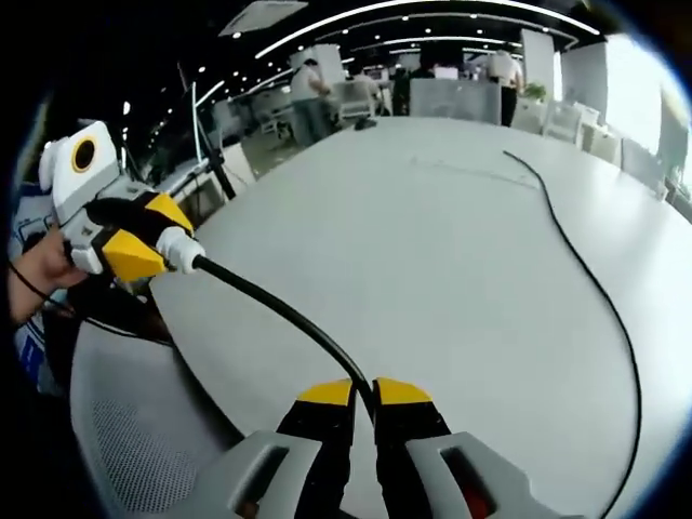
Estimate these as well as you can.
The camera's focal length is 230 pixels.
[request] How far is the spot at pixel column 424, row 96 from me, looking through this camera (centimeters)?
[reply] Around 82.3 centimeters
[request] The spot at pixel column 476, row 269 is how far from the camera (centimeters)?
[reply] Around 24.5 centimeters
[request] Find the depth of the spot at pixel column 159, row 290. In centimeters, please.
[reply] Around 36.2 centimeters
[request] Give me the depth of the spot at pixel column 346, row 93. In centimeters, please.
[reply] Around 231.5 centimeters
